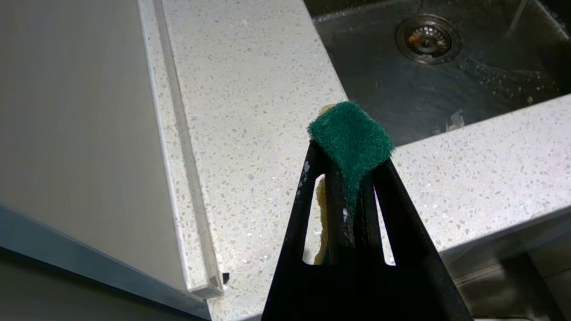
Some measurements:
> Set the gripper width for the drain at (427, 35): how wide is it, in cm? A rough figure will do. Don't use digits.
Twelve centimetres
